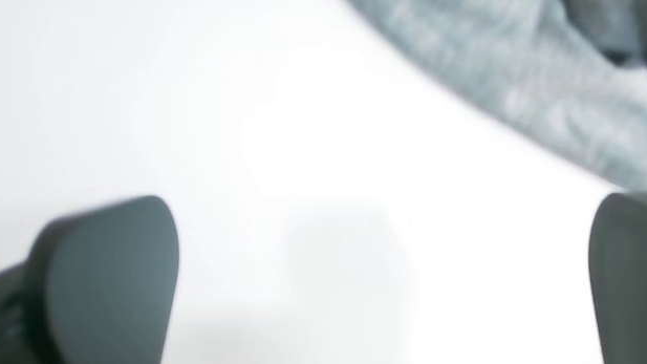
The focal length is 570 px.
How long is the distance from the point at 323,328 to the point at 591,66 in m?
0.131

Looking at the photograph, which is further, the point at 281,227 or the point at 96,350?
the point at 281,227

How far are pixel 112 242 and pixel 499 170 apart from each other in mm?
137

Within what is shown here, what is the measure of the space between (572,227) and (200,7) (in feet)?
0.456

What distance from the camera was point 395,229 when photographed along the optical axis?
0.178 m

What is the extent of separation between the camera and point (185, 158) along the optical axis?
6.83 inches

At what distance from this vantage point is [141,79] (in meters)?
0.179

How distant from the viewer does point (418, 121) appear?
190 mm

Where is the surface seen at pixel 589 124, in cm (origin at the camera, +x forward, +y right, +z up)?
(19.5, 9.4, 2.1)

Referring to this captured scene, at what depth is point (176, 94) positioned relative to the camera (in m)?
0.179

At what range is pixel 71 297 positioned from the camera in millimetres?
76

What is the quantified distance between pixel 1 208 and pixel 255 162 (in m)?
0.067

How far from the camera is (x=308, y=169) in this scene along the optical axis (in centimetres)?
17.9

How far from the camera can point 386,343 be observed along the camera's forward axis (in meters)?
0.166

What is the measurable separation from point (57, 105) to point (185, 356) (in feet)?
0.255

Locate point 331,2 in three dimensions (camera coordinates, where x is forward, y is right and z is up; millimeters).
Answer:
(198, 4, 58)

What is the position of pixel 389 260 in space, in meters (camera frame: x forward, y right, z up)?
(0.174, 0.021, -0.024)

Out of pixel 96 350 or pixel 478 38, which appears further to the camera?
pixel 478 38

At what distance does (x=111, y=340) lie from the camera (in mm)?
83

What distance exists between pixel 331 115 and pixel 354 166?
0.017 meters

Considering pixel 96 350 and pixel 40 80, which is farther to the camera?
pixel 40 80
